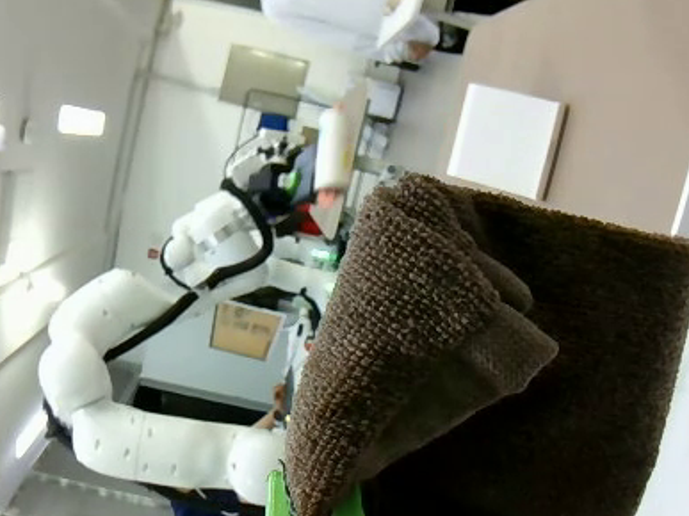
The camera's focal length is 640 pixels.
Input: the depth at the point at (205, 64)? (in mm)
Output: 6159 mm or so.
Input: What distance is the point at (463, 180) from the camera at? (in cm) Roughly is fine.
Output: That's 73 cm.
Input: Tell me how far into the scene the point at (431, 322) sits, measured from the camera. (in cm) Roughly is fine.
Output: Close to 12 cm.
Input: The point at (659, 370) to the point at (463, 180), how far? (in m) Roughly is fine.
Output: Somewhere around 0.60 m.
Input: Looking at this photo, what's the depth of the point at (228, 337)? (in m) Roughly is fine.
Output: About 3.40 m.
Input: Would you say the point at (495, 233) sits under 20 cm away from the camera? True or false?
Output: true
